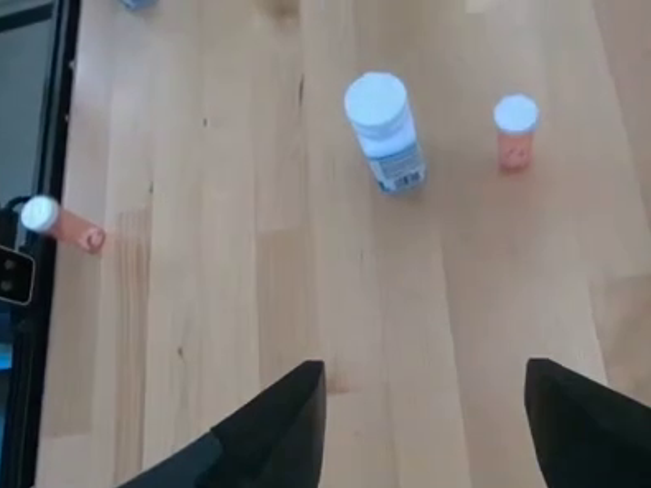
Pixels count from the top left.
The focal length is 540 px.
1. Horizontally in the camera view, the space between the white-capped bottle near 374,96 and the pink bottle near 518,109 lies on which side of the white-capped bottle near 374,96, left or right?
right
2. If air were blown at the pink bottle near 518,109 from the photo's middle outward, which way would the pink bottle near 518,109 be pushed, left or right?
right
